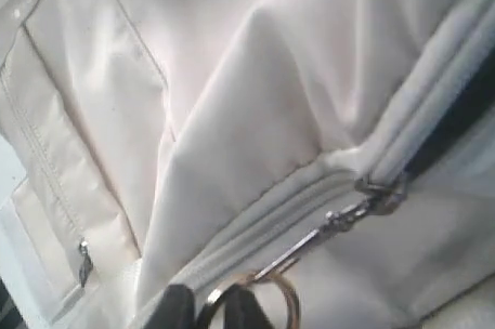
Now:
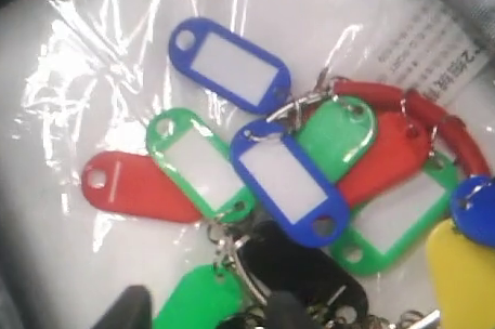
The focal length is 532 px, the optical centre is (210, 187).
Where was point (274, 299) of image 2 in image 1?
on the gripper
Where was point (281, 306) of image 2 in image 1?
on the gripper
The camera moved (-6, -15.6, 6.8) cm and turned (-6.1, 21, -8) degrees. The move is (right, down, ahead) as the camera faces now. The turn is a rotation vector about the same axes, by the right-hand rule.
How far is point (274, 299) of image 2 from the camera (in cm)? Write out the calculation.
In image 1: it moves with the camera, so can't triangulate
Estimated depth ~ 11.5 cm
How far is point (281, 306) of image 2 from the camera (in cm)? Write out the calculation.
In image 1: it moves with the camera, so can't triangulate
Estimated depth ~ 10.8 cm
